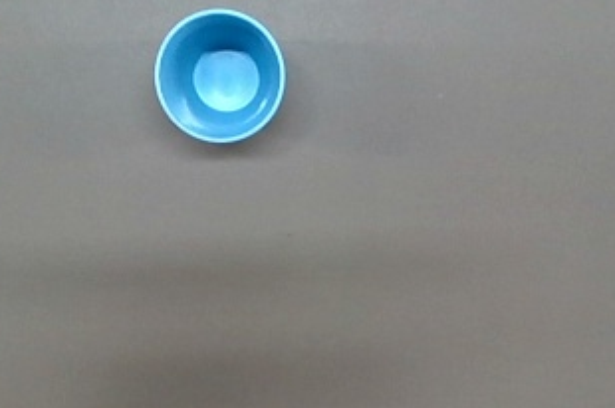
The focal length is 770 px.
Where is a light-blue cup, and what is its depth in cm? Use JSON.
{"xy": [219, 62], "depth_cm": 53.1}
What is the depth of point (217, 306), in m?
0.602
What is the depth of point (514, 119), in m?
0.587
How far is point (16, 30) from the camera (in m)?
0.551
